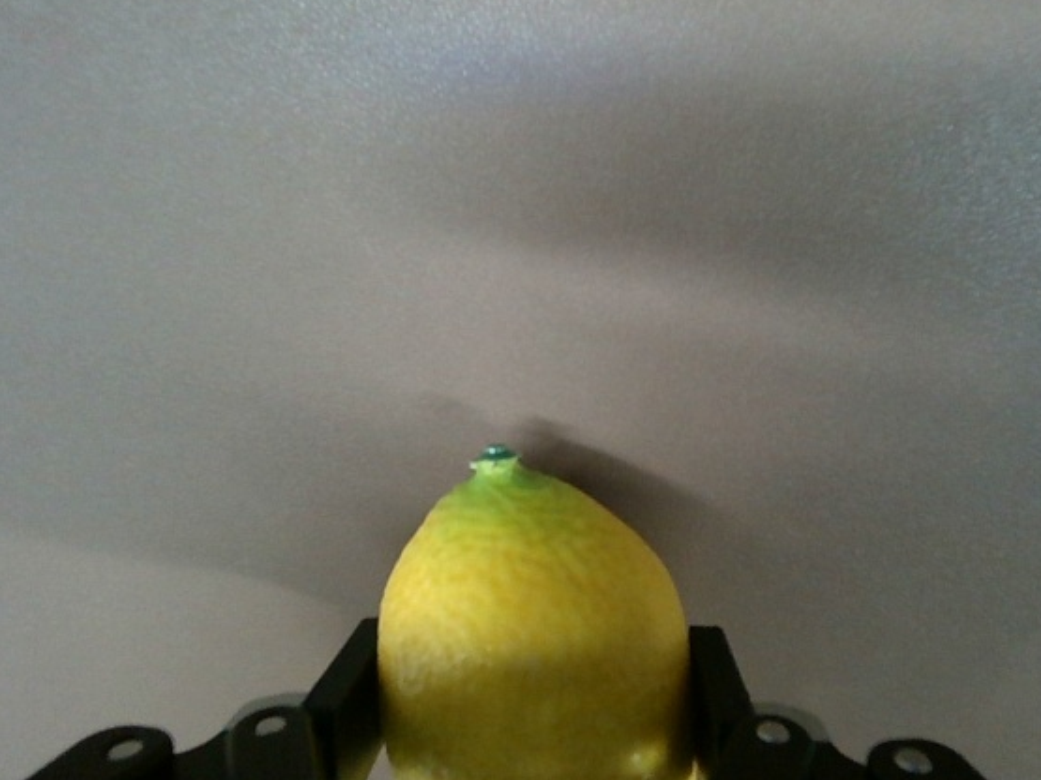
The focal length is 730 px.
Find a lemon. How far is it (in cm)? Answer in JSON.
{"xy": [533, 645], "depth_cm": 12.0}
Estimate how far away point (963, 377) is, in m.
0.145
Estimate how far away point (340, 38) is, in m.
0.130
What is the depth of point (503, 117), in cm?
13.3
